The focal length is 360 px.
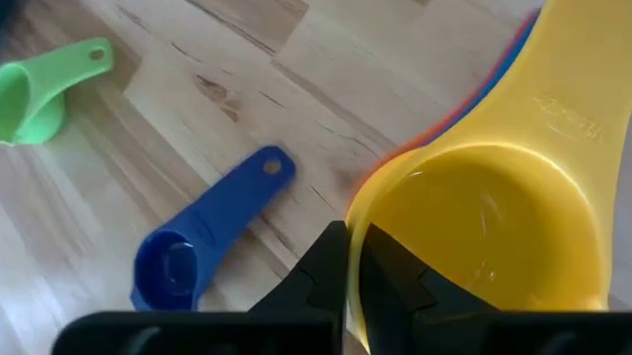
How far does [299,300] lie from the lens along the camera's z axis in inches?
2.39

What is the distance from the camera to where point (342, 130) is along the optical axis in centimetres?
21.0

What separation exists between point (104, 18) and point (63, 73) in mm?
67

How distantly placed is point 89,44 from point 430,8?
250 millimetres

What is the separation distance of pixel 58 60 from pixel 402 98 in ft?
0.869

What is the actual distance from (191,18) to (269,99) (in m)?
0.100

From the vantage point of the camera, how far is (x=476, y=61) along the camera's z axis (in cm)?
18.3

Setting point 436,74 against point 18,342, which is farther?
point 18,342

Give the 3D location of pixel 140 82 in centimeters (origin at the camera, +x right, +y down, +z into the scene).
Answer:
(-13.8, -7.5, 28.3)

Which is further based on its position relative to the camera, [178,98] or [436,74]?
[178,98]

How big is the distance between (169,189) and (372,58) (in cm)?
16.5

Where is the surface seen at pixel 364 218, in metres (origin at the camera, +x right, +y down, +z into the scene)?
(0.014, 0.012, 0.102)

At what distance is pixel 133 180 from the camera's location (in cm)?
27.5

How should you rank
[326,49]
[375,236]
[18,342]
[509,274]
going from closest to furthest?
[375,236] < [509,274] < [326,49] < [18,342]

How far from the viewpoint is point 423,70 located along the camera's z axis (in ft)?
0.636

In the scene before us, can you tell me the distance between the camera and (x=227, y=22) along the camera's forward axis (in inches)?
10.02

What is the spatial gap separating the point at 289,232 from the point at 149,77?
17.0 cm

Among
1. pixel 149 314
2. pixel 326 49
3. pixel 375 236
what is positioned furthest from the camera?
pixel 326 49

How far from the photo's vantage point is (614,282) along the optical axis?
5.98 inches

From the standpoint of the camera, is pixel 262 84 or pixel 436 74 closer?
pixel 436 74

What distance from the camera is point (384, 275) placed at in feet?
0.237

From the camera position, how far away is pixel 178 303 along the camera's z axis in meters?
0.224

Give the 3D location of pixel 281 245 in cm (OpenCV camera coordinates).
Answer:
(-2.0, 4.1, 21.8)
